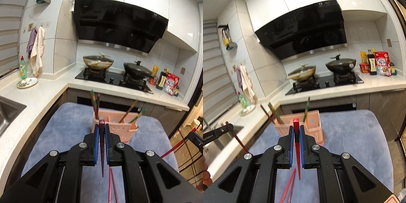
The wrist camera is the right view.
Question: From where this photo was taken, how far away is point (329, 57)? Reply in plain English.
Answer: From the lens, point (329, 57) is about 1111 millimeters away.

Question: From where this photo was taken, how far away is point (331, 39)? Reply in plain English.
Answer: From the lens, point (331, 39) is about 889 millimeters away.

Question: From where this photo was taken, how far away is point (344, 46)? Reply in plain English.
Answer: From the lens, point (344, 46) is about 940 millimeters away.

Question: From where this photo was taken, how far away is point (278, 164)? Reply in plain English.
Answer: From the lens, point (278, 164) is about 59 millimeters away.

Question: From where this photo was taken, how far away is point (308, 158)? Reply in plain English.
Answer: From the lens, point (308, 158) is about 65 millimeters away.

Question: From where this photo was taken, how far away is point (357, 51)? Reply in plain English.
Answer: From the lens, point (357, 51) is about 957 millimeters away.

